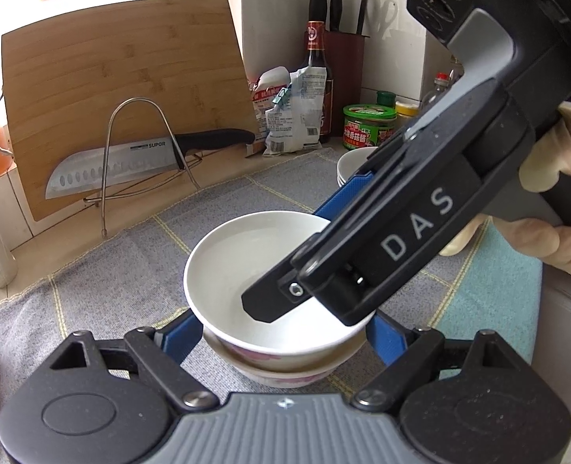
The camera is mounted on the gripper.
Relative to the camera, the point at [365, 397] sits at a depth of 59 millimetres.
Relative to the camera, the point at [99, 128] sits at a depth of 282 millimetres.
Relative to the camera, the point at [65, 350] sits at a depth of 69 millimetres.
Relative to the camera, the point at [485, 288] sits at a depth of 244 millimetres.
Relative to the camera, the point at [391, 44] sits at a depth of 497 millimetres.
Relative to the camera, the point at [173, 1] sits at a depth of 305 millimetres.
